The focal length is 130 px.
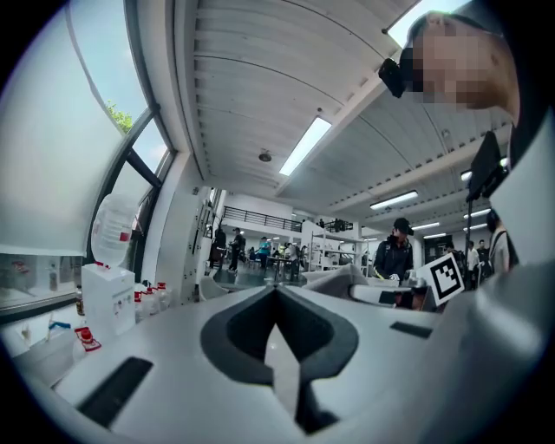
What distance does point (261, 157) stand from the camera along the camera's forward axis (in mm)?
1816

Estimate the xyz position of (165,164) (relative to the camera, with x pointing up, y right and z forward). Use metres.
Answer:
(0.959, -1.809, 1.666)

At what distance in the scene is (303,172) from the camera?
2.65m

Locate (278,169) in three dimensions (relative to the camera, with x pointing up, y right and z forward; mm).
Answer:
(1142, 65, 2691)

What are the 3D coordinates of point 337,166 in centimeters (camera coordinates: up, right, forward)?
(108.6, 120.3, 229.7)

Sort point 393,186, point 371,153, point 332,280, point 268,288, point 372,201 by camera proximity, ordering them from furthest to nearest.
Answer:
point 372,201 → point 393,186 → point 371,153 → point 332,280 → point 268,288

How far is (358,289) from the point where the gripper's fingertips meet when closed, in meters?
0.17

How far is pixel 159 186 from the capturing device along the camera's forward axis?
1.59 meters

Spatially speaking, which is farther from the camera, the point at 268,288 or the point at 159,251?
the point at 159,251

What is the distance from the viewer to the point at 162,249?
59.67 inches

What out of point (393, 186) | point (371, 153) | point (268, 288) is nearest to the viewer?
point (268, 288)

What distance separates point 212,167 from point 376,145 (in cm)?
331.4

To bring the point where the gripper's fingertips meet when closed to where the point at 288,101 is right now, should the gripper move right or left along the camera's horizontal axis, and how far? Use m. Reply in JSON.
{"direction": "right", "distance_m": 0.144}

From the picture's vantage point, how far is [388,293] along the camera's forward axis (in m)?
0.14

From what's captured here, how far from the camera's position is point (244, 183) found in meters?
3.33

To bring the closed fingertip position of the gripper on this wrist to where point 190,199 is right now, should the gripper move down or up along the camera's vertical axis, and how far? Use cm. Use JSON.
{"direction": "up", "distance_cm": 41.6}

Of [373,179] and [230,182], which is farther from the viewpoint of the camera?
[230,182]

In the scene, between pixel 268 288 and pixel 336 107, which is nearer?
pixel 268 288

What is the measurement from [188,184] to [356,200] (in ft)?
13.01

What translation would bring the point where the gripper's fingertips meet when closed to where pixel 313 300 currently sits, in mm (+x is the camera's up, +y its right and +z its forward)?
(2, 17, -33)

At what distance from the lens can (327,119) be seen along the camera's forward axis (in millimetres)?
1402

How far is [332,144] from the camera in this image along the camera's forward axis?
1.80 metres

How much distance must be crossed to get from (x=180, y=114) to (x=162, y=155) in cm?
77.5

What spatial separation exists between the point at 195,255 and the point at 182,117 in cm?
216.2

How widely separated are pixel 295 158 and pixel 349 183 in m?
1.73

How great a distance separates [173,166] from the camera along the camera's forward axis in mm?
1751

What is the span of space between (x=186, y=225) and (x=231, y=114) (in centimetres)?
171.4
